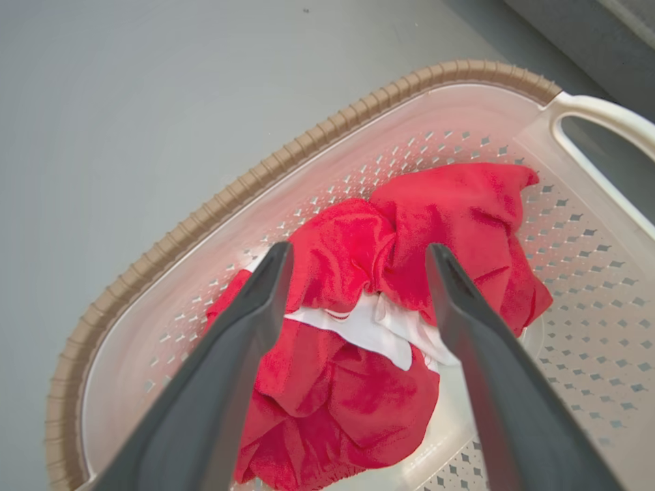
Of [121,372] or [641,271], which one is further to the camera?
[641,271]

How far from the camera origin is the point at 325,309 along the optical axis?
0.205m

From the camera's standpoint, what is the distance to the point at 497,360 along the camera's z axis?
67 millimetres

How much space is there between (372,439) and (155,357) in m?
0.157

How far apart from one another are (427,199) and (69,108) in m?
0.381

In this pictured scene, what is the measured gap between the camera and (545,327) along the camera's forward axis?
27.6 cm

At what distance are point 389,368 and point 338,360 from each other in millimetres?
39

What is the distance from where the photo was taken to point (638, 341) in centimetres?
19.6

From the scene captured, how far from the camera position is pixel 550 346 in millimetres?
269

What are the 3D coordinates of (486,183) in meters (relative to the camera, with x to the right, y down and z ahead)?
(0.094, -0.037, 0.189)

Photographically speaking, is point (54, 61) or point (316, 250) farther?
point (54, 61)

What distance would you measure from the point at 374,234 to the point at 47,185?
0.335 m

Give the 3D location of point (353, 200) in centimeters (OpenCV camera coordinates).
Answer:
(1.7, -2.9, 21.1)

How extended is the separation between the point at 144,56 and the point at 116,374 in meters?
0.354

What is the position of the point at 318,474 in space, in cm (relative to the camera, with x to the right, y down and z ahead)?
(-0.6, 16.2, 23.9)

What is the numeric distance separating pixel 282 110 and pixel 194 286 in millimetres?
240

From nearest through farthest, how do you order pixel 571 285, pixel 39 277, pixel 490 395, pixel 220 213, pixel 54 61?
pixel 490 395
pixel 220 213
pixel 571 285
pixel 39 277
pixel 54 61

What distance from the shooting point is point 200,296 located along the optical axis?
177 millimetres

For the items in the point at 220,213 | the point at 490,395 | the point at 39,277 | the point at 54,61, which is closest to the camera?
the point at 490,395

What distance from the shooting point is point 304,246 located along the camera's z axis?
0.195 metres

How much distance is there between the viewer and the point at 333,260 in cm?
19.4

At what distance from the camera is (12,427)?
0.293 metres

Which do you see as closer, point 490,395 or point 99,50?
point 490,395
